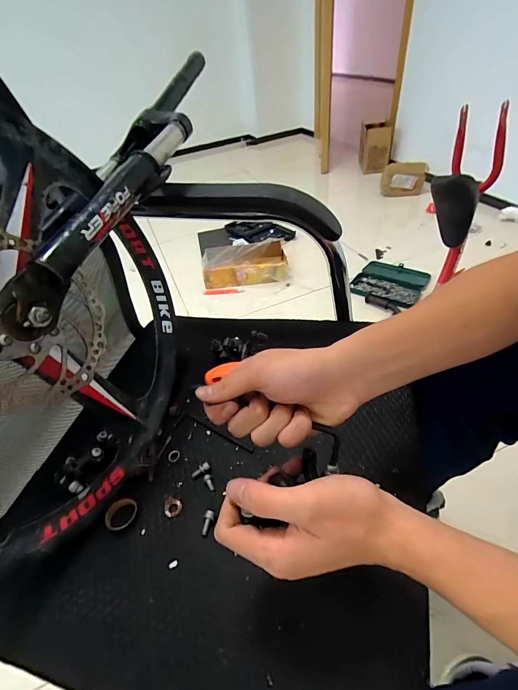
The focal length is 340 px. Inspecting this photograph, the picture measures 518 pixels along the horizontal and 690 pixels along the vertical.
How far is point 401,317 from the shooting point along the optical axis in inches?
11.59

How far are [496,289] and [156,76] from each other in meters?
0.803

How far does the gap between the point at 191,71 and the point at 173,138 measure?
0.806ft

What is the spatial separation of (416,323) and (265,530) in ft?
0.657

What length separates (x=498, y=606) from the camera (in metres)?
0.183

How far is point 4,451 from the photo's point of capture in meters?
0.394

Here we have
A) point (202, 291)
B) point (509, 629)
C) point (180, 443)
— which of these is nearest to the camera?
point (509, 629)

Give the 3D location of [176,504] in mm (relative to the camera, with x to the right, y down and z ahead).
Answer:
(-87, 169, 361)

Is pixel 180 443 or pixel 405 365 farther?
pixel 180 443

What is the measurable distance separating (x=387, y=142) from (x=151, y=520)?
238.0 cm

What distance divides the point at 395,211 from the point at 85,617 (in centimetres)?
198.8

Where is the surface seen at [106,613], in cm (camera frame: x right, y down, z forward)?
(-13.3, 23.5, 29.8)

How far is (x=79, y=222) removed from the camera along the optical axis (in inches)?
12.21

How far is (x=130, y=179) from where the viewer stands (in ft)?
1.200

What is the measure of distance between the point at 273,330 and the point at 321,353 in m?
0.259

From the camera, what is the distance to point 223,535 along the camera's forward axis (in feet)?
0.750

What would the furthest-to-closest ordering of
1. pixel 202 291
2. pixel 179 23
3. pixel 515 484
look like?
pixel 202 291 → pixel 515 484 → pixel 179 23

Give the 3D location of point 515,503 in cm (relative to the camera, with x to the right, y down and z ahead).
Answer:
(56.5, 35.0, 75.3)

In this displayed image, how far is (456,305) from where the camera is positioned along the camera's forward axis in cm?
29.1

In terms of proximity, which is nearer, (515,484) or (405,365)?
(405,365)

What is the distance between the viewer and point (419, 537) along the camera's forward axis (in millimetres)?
205

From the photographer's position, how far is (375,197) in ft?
6.443

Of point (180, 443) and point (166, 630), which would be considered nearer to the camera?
point (166, 630)
